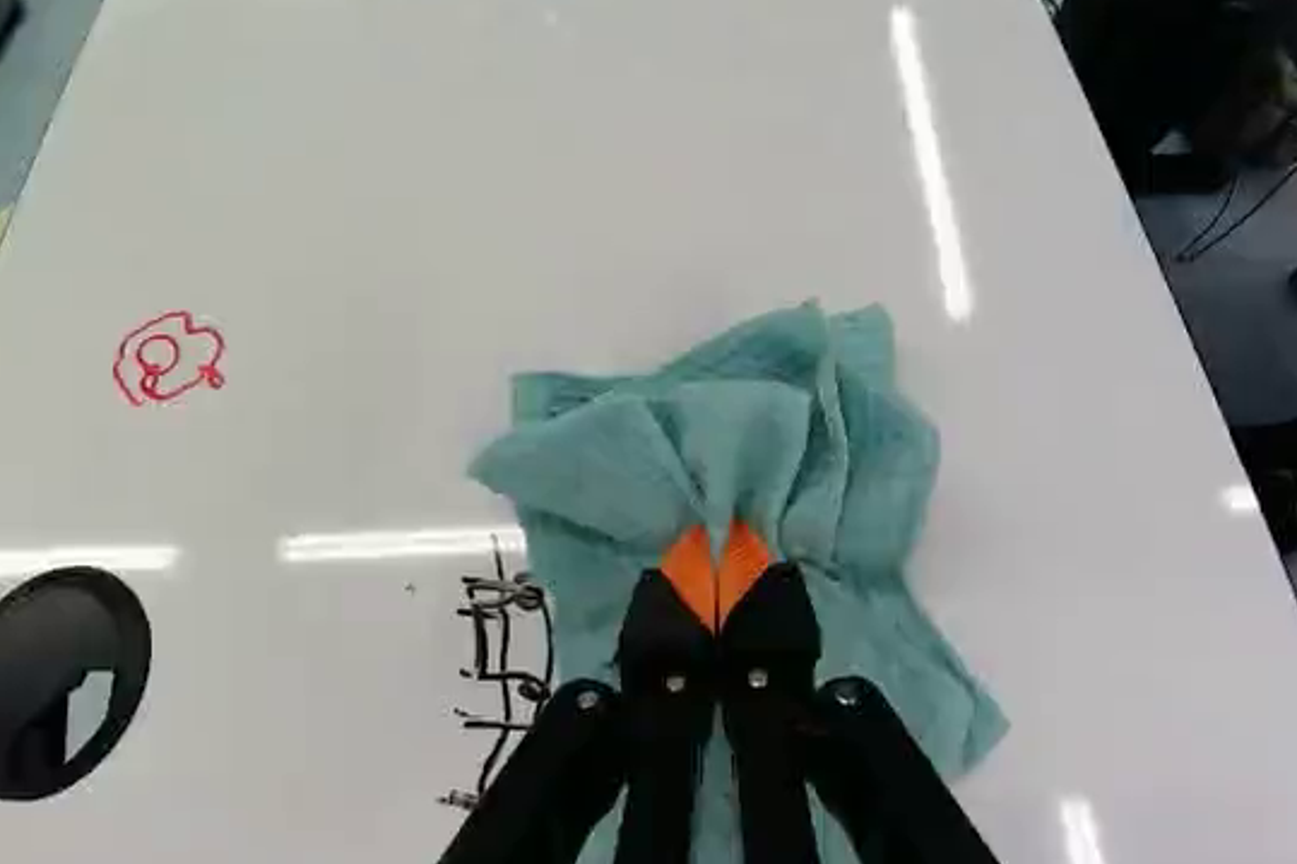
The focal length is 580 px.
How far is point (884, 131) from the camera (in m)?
0.31
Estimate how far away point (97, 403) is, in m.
0.26
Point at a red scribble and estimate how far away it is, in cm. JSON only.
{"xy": [169, 354], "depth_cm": 26.8}
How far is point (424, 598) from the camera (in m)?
0.23
